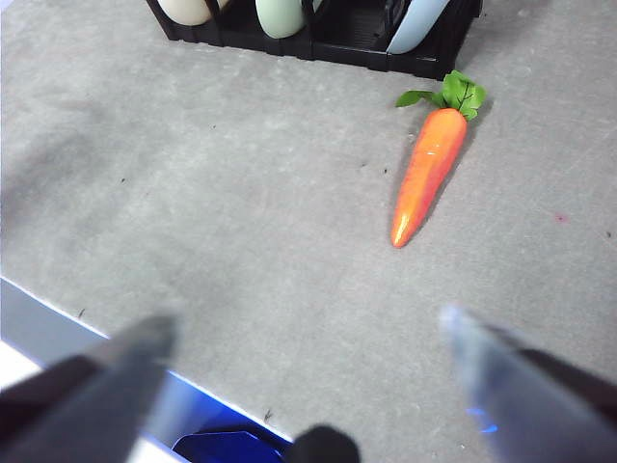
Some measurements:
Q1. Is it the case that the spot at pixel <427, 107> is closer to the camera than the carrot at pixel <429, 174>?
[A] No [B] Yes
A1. A

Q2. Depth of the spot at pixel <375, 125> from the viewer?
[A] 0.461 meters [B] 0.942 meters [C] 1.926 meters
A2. A

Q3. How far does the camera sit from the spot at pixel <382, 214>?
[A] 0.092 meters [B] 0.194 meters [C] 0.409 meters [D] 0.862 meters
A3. C

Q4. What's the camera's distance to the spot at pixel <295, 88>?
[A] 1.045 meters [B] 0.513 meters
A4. B

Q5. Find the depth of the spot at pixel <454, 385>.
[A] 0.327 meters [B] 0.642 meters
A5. A

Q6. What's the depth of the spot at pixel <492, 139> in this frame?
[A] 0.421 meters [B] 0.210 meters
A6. A

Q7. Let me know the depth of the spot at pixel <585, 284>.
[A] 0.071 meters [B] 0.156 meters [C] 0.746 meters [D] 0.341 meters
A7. D

